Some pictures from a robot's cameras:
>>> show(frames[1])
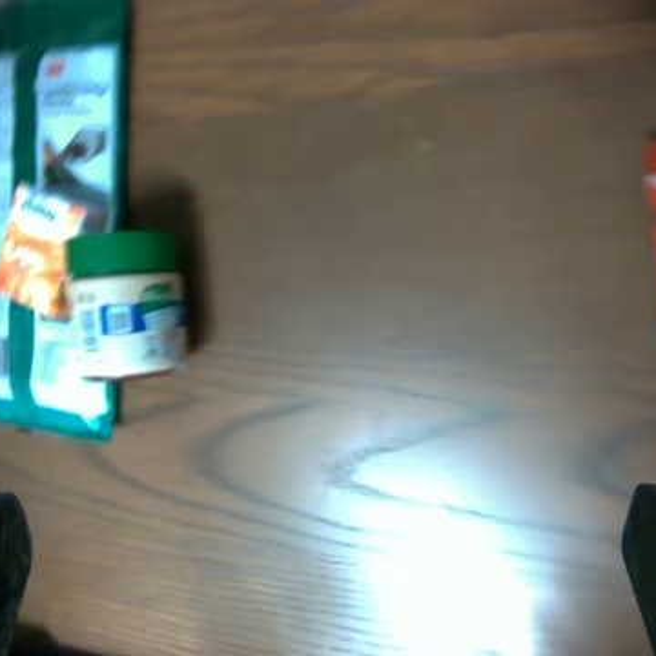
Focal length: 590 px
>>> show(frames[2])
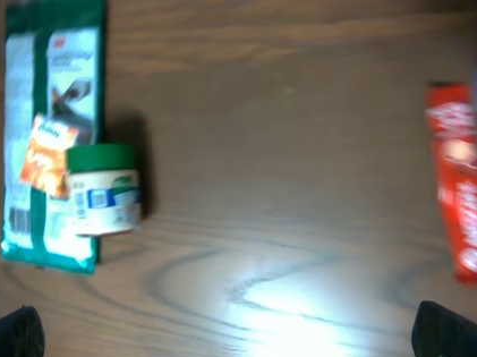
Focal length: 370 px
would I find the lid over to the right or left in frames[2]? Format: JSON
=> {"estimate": "left"}
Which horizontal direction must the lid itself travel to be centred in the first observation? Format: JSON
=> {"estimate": "right"}
